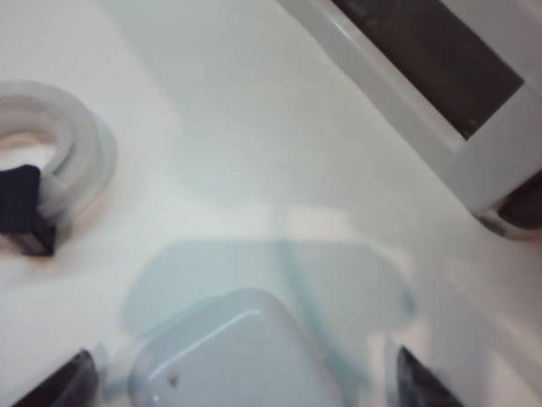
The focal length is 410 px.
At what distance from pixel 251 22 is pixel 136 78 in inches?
2.24

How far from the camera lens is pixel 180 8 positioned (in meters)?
0.173

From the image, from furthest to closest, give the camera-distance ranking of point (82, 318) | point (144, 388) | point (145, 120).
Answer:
point (145, 120)
point (82, 318)
point (144, 388)

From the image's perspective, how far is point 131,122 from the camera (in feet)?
0.473

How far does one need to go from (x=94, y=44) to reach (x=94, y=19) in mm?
14

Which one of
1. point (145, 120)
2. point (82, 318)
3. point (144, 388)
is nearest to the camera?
point (144, 388)

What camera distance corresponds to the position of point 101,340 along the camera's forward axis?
0.368 ft

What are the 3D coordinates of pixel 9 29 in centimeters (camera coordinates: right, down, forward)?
(-9.7, -6.5, 15.5)

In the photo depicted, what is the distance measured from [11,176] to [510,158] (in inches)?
5.60

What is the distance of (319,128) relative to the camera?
15.5 cm

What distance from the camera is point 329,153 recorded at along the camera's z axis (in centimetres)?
15.1

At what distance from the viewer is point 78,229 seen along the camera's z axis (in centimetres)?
12.5

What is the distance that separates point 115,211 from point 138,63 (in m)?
0.062

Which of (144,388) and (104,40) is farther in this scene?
(104,40)

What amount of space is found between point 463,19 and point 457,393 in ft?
0.353

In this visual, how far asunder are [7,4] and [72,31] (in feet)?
0.095

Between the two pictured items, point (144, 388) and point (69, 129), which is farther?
point (69, 129)

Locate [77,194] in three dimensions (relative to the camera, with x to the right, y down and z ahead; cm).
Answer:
(-5.8, -0.3, 12.5)

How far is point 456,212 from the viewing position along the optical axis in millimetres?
147

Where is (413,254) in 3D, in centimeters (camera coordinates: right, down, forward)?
(4.8, 1.7, 13.7)

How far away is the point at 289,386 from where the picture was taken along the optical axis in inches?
3.77

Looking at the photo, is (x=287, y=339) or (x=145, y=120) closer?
(x=287, y=339)

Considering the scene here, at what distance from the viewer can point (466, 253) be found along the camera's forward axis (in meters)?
0.140
